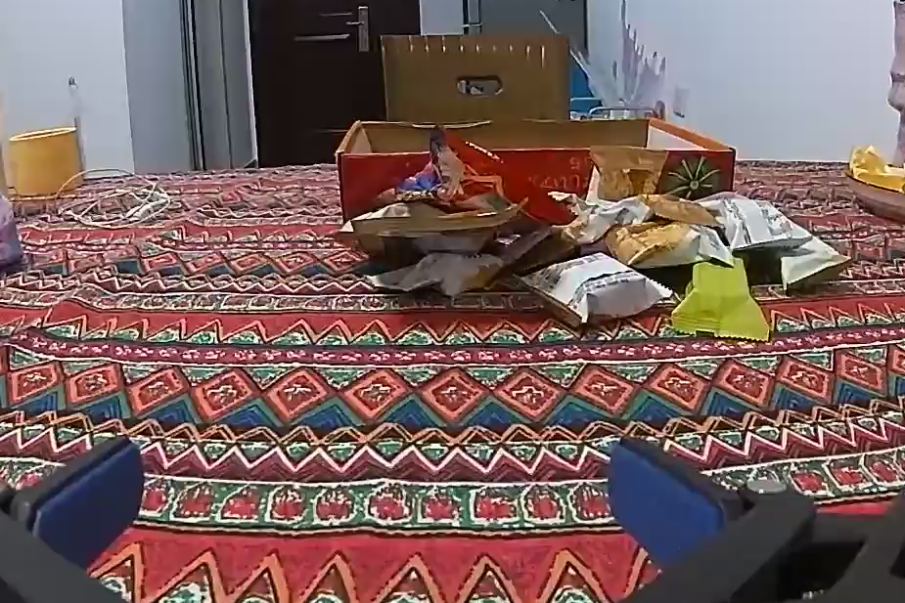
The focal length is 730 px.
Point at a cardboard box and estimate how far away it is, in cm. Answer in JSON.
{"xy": [462, 74], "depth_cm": 147.2}
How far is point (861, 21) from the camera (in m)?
1.045
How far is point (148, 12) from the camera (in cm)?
309.9
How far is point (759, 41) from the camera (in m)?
1.489
